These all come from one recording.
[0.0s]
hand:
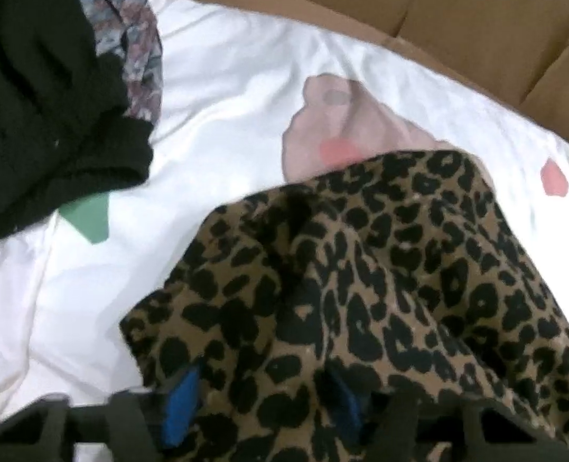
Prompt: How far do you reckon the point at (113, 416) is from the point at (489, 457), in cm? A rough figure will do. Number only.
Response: 8

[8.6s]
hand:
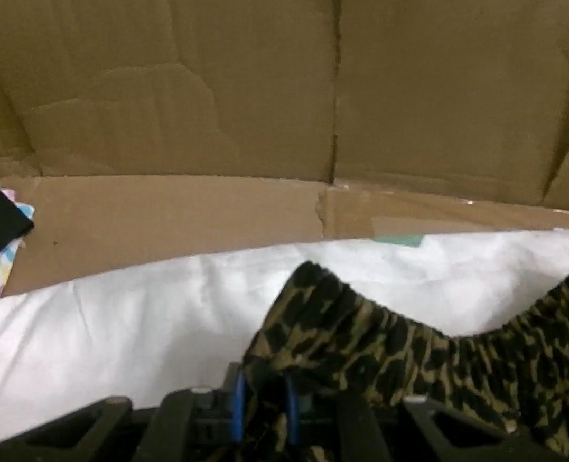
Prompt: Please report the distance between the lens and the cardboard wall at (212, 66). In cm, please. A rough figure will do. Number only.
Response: 28

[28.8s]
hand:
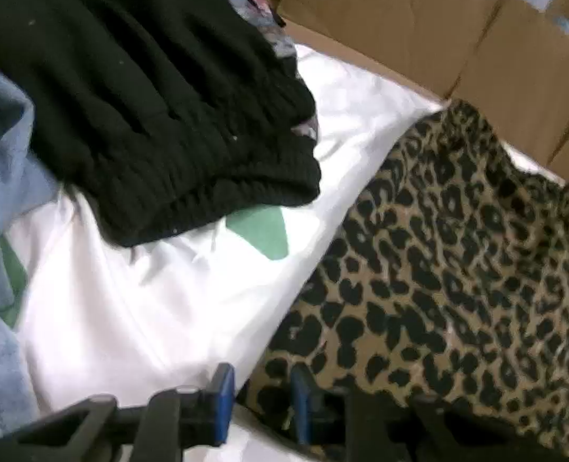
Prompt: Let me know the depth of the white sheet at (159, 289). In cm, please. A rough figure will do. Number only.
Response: 17

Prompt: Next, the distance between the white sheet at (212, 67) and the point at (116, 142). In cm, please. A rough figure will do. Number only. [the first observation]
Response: 16

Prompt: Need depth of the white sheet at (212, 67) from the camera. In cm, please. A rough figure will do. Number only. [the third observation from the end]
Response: 35

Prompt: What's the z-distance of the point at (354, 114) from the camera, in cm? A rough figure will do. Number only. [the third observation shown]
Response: 35

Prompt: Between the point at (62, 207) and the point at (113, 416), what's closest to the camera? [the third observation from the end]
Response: point at (113, 416)

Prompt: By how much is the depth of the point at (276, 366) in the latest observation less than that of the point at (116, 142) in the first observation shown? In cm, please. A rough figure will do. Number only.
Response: 7

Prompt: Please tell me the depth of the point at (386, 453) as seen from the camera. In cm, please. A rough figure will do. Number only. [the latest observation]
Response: 7

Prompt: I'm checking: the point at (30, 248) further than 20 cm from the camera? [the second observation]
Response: Yes

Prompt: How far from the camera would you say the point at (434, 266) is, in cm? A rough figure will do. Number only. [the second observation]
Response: 29

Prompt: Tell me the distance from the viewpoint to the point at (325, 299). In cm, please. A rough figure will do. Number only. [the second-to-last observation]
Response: 17

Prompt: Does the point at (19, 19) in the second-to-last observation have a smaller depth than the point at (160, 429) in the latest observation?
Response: No

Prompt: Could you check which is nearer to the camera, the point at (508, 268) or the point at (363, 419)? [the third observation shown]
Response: point at (363, 419)

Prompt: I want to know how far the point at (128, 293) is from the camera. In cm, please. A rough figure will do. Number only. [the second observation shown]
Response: 26

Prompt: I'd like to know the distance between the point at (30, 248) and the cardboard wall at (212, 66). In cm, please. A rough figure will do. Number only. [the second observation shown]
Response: 24

